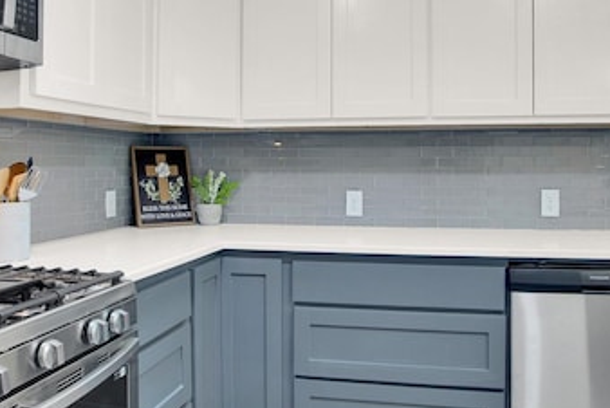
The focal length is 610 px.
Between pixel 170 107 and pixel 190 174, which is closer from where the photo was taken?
pixel 170 107

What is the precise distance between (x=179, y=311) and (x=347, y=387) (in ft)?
2.37

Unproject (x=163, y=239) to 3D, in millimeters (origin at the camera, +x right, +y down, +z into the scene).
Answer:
(-557, 136, 2404)

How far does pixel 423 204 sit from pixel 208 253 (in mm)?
1110

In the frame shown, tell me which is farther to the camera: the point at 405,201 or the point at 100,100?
the point at 405,201

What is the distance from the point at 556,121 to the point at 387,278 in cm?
97

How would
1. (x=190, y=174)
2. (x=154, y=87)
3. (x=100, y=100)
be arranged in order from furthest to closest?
(x=190, y=174), (x=154, y=87), (x=100, y=100)

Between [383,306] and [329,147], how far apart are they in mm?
951

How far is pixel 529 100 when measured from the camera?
2.46m

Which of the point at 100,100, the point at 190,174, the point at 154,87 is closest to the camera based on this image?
the point at 100,100

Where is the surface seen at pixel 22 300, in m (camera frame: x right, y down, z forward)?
(-0.62, 0.21, 1.35)

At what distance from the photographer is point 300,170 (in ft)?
9.74

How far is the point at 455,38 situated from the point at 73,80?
1.51m

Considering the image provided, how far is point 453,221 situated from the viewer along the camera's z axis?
2.82 meters

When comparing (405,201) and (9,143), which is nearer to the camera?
(9,143)

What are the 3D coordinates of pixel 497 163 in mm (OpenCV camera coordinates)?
(876, -187, 2779)

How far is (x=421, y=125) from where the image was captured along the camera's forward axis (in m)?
2.58

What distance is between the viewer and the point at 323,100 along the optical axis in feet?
8.64

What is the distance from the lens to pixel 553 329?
83.9 inches

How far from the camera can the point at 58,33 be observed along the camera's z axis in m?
1.85

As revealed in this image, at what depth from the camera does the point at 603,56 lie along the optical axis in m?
2.40

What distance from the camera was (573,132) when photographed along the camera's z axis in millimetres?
2719

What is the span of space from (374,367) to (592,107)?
1.33 metres
